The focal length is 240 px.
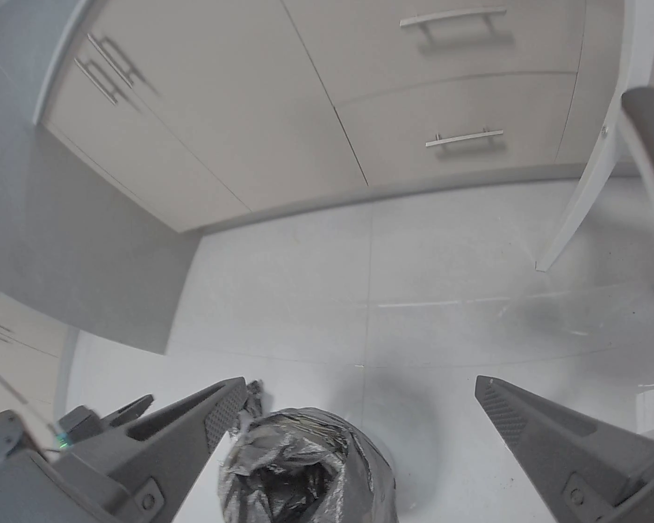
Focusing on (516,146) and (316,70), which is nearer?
(316,70)

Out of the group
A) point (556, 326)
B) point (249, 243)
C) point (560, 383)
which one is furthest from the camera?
point (249, 243)

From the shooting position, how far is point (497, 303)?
43.3 centimetres

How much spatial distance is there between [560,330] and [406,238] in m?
0.42

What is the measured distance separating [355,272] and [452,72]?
483 millimetres

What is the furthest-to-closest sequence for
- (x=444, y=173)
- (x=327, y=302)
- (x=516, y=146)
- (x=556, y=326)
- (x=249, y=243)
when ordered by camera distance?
1. (x=249, y=243)
2. (x=327, y=302)
3. (x=444, y=173)
4. (x=516, y=146)
5. (x=556, y=326)

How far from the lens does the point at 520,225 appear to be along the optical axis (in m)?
0.47

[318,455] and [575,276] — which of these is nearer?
[318,455]

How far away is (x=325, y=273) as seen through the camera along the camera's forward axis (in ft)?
2.16

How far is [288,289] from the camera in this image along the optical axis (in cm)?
68.9

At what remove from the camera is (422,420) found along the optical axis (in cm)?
40.2

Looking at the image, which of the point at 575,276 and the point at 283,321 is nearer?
the point at 575,276

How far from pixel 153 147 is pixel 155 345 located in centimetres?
66.9

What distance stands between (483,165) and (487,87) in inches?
7.54

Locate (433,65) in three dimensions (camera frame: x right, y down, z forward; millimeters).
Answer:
(162, -317, 298)

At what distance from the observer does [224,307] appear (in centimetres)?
77.0

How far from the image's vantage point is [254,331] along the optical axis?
67.5cm

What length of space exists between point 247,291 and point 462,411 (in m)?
0.66

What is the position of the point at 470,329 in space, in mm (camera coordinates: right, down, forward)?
(293, 143, 438)

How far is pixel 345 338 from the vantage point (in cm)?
55.2

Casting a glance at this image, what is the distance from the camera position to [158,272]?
831 mm

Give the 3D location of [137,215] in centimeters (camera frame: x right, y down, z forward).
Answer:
(-69.2, -16.2, 75.8)

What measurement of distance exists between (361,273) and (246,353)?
1.290 ft
